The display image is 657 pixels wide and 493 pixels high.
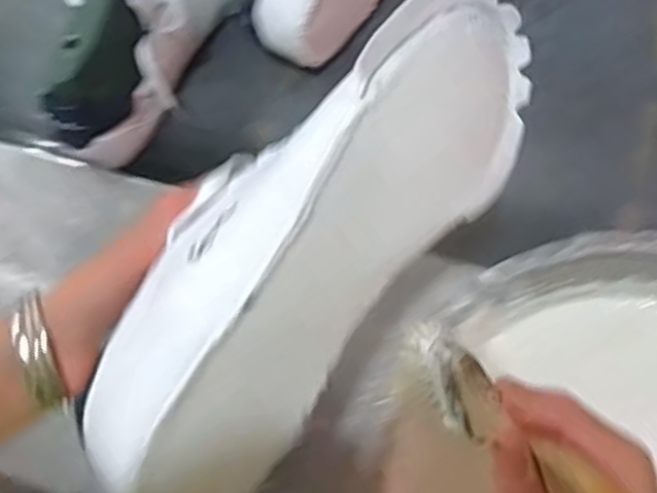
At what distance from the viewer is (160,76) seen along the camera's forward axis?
619mm

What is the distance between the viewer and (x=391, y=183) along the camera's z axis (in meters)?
0.340

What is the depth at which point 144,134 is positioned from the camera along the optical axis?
631 mm

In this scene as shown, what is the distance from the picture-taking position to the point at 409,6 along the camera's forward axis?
32.8 cm

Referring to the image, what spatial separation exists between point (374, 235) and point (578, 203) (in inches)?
11.28

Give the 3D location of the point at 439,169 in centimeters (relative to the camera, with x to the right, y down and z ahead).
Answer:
(5.7, -3.9, 35.6)

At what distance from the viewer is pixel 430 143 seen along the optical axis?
0.348m

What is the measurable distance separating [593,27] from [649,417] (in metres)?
0.363

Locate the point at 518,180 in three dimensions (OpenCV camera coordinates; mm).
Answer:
(157, -54, 570)

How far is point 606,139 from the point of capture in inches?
22.90

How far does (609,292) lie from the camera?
1.509 ft

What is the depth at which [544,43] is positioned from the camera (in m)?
0.636

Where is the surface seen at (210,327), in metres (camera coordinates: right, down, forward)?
(-0.047, 0.033, 0.303)

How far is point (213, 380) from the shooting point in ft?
0.996

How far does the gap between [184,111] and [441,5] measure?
1.194 ft
